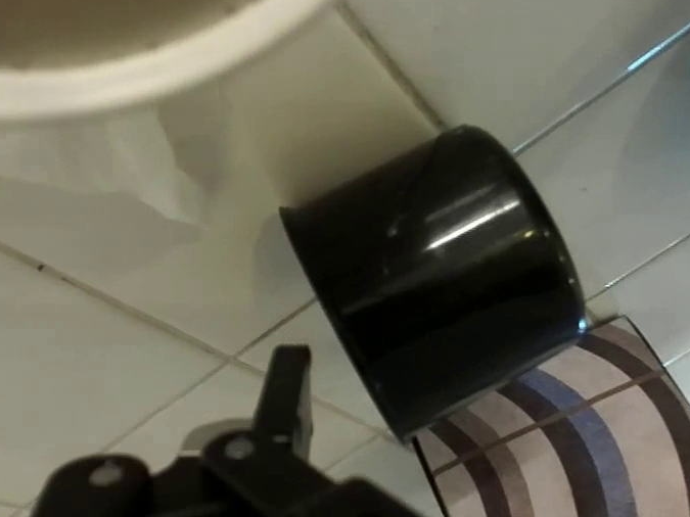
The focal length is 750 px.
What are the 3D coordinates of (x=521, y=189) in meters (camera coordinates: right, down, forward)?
(0.043, -0.017, 0.182)

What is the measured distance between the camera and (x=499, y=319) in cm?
18.3

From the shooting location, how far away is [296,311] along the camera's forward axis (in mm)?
271

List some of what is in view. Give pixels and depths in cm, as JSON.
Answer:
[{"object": "striped panel", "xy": [601, 461], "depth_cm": 30.6}, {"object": "small black pot", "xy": [439, 281], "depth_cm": 18.0}]

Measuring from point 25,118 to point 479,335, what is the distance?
13.1 cm

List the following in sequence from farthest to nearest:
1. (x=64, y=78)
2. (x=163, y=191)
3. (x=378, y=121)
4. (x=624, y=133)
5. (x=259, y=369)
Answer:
(x=259, y=369), (x=624, y=133), (x=378, y=121), (x=163, y=191), (x=64, y=78)

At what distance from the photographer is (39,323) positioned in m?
0.237

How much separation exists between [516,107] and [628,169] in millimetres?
65

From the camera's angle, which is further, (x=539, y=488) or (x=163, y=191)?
(x=539, y=488)

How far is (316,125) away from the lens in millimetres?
211

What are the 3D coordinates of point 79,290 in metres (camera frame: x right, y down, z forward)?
(-0.081, 0.010, 0.232)

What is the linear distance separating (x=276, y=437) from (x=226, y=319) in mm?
144

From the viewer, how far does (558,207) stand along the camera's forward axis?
0.272m

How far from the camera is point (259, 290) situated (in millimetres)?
256

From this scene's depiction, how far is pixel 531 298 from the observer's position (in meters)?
0.183

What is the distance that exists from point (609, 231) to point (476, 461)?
11.4 cm

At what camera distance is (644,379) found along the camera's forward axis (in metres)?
0.320

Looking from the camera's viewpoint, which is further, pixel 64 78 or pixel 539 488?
pixel 539 488
